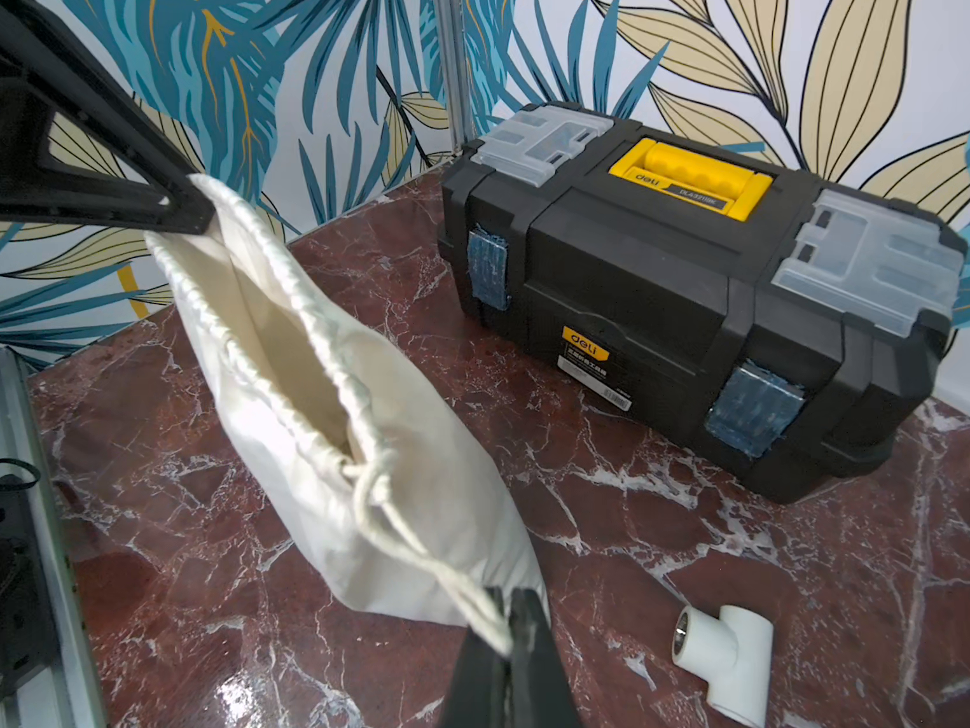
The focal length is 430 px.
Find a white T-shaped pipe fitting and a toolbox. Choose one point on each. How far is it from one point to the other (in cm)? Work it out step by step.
White T-shaped pipe fitting: at (720, 648), depth ~ 29.5 cm
Toolbox: at (733, 293), depth ~ 29.3 cm
Difference across the image ~ 22.8 cm
Depth difference = 29.5 - 29.3 = 0.2 cm
Total distance = sqrt(difference across the image**2 + depth difference**2) = sqrt(22.8**2 + 0.2**2) = 22.8 cm
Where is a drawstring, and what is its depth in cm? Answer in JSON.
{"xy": [479, 601], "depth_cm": 8.5}
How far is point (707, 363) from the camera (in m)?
0.319
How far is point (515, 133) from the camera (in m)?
0.422
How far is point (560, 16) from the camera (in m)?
0.567
